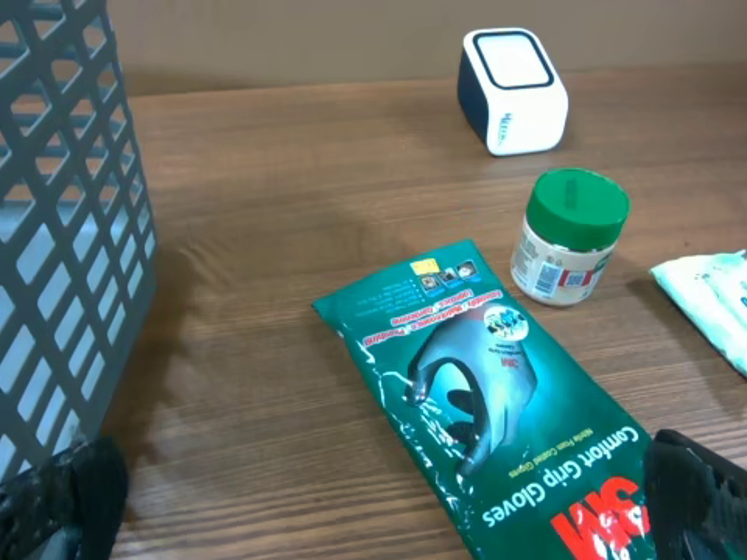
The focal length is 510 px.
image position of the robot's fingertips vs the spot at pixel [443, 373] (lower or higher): Lower
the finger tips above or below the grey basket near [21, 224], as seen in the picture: Below
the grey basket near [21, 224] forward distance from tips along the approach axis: 11.1 centimetres
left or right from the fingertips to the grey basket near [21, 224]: Left
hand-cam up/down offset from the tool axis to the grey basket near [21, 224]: 0.7 centimetres up
